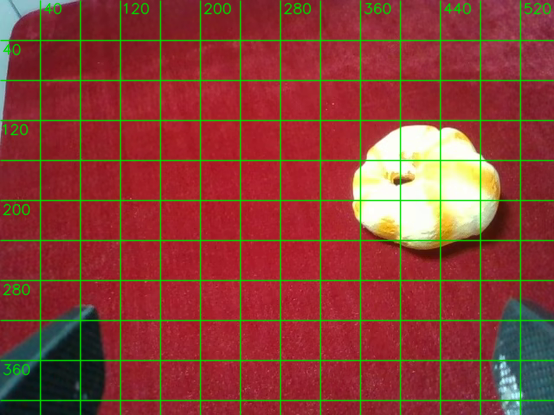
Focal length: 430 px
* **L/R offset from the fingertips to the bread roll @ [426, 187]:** 10.2 centimetres right
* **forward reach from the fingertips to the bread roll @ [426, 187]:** 19.7 centimetres
